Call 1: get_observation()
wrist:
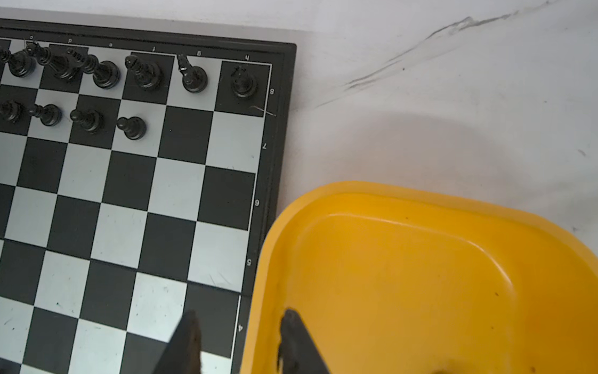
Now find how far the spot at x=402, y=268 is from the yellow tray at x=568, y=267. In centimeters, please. 8 cm
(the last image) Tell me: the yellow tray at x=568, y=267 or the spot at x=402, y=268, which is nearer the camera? the yellow tray at x=568, y=267
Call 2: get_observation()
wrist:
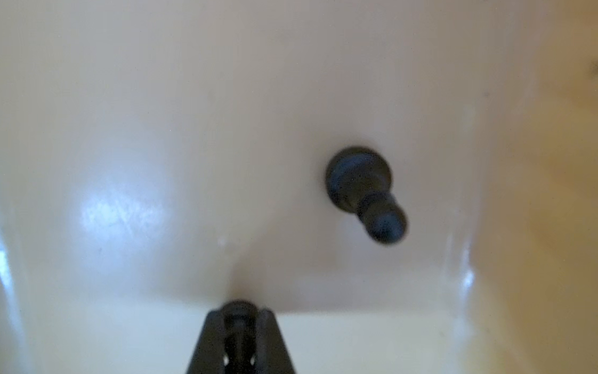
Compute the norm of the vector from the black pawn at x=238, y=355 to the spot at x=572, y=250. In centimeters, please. 8 cm
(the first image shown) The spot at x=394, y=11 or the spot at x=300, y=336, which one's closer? the spot at x=300, y=336
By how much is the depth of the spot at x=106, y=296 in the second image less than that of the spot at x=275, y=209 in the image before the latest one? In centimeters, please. 14 cm
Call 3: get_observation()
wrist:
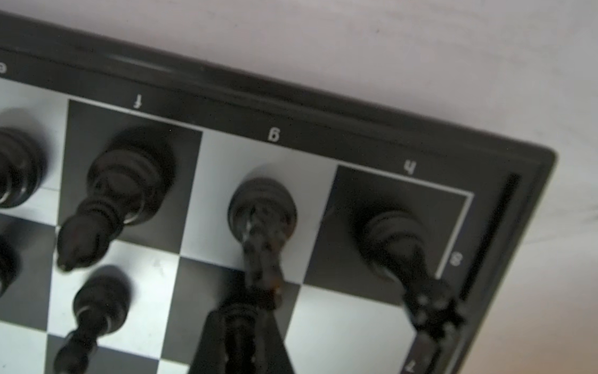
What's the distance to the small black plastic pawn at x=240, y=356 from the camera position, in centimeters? 9 cm
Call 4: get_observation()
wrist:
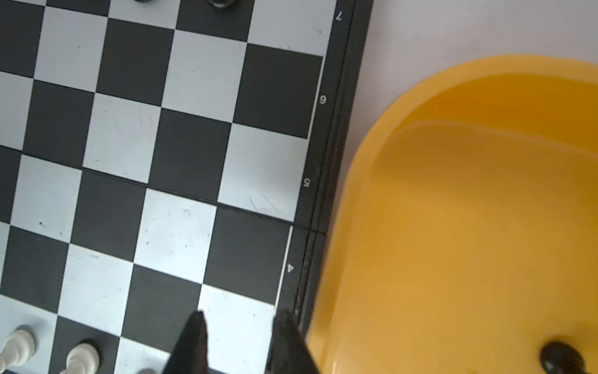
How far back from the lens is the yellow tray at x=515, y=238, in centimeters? 19 cm
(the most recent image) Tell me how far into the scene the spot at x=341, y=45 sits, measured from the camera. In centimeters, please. 16 cm
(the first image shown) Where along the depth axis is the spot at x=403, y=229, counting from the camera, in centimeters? 25 cm
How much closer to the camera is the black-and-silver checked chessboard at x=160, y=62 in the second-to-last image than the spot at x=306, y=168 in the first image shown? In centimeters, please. 18 cm
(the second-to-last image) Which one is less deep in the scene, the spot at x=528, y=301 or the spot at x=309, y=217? the spot at x=309, y=217
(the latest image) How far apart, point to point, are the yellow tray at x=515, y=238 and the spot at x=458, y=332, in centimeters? 5 cm
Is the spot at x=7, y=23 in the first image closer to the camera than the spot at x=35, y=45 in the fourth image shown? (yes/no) no
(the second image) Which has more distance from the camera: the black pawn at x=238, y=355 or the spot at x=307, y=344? the spot at x=307, y=344
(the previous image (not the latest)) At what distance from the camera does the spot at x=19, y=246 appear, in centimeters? 9 cm
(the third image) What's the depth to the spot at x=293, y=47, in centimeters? 10 cm
